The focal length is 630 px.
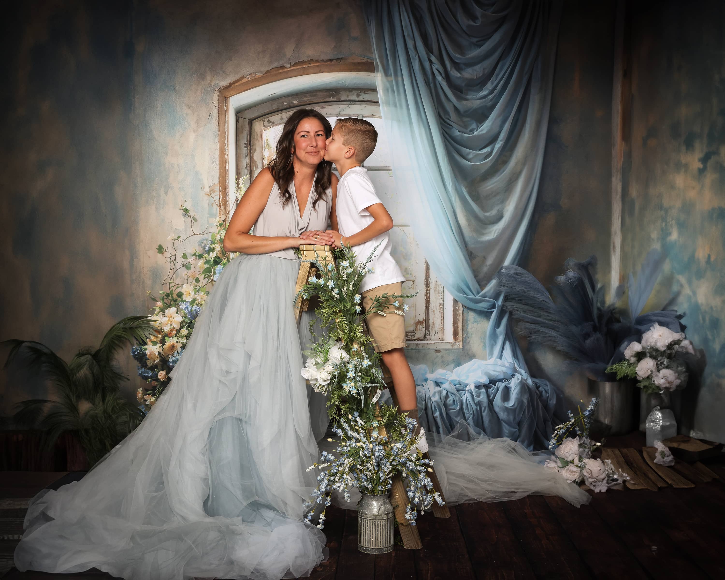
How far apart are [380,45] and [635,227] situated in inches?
77.8

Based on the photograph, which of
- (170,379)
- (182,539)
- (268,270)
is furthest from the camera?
(170,379)

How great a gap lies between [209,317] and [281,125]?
1818mm

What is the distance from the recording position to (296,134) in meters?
2.74

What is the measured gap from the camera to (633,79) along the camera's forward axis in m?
4.04

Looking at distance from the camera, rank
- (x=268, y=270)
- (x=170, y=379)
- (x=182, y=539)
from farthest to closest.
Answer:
(x=170, y=379) → (x=268, y=270) → (x=182, y=539)

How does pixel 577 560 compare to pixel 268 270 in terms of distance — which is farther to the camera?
pixel 268 270

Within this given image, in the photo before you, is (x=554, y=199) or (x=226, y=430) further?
(x=554, y=199)

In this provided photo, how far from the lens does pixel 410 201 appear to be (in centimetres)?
384

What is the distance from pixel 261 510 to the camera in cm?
240

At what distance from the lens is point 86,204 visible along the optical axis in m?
3.83

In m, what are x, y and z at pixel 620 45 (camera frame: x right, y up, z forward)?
(1.65, 1.57, 4.02)

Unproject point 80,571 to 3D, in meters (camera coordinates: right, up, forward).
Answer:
(-0.98, -0.98, 2.18)

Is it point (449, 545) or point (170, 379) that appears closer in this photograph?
point (449, 545)

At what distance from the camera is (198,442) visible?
7.99 ft

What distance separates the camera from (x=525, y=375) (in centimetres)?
372

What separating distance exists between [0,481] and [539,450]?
293 centimetres

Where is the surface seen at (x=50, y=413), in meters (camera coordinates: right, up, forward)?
(-1.83, -0.72, 3.68)

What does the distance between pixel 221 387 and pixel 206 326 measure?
12.1 inches

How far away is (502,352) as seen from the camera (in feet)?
12.8

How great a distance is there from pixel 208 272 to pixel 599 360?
236 cm

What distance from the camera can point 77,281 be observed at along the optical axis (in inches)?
151

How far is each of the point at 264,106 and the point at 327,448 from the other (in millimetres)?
2218
